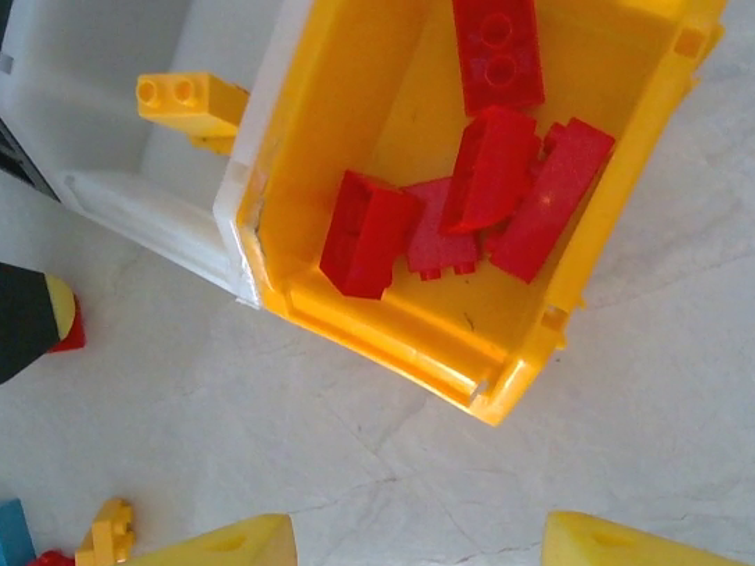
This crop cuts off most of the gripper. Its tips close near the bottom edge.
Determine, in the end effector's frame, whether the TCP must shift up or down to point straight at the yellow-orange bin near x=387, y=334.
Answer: It's down in the gripper's frame.
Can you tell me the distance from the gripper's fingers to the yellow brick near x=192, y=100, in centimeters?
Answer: Around 18.2 centimeters, I'd say.
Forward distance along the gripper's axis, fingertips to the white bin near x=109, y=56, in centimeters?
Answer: I'd say 21.6 centimeters.
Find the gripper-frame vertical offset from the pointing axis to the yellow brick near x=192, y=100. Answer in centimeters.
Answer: You'd move 6.2 centimeters up.
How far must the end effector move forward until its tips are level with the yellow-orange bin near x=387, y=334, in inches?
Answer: About 5.4 inches, forward only.
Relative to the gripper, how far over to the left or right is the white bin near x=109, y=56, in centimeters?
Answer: From here, 14.2 centimeters to the left.
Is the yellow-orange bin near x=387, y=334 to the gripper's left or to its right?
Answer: It's left for the yellow-orange bin near x=387, y=334.
